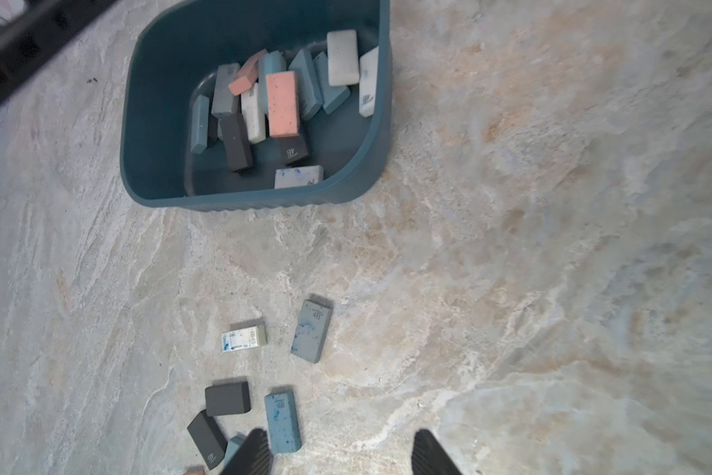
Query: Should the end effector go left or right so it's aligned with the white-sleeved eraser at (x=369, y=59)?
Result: right
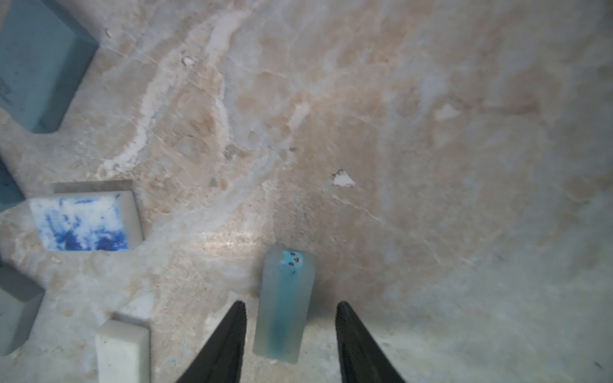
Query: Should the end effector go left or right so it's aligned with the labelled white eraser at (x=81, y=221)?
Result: left
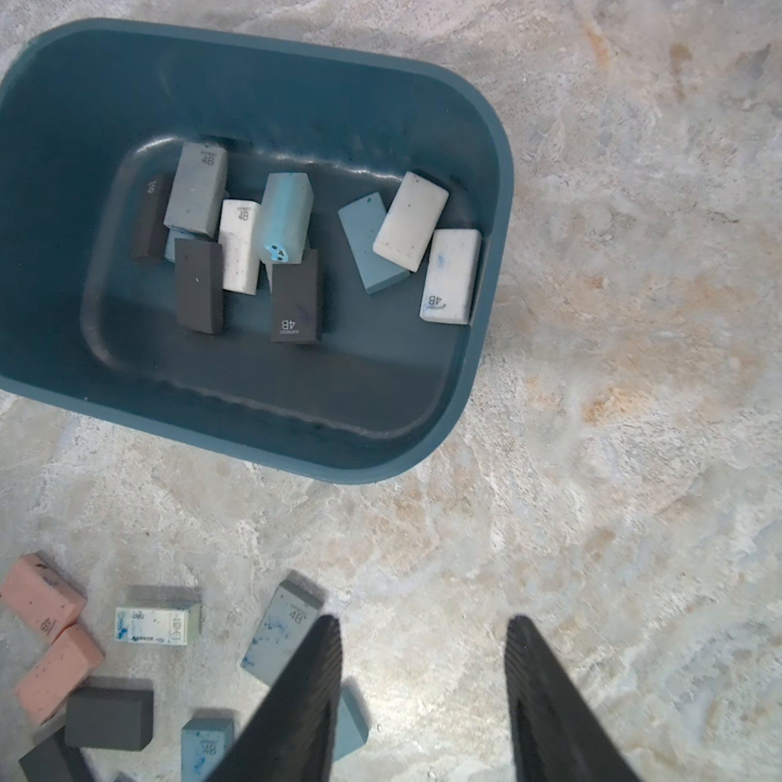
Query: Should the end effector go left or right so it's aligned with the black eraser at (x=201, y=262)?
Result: left
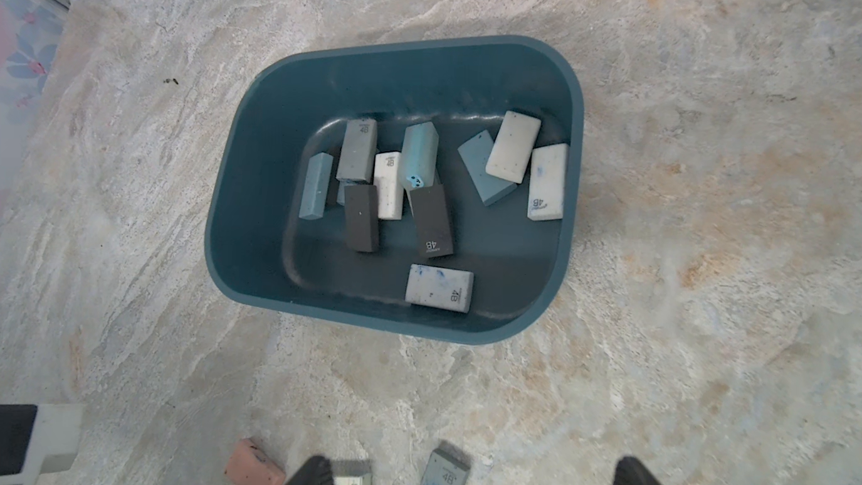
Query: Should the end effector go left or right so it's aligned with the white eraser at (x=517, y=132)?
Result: right
